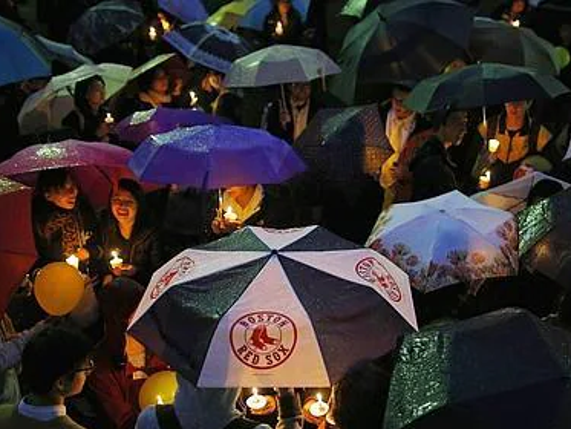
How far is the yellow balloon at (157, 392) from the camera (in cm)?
416.0
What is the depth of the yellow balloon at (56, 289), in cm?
439.1
